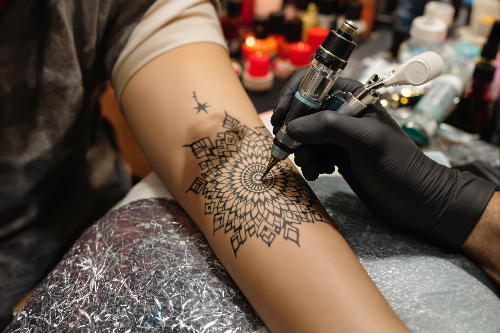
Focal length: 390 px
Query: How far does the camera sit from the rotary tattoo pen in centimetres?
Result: 26.7
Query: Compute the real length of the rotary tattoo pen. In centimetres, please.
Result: 12.1
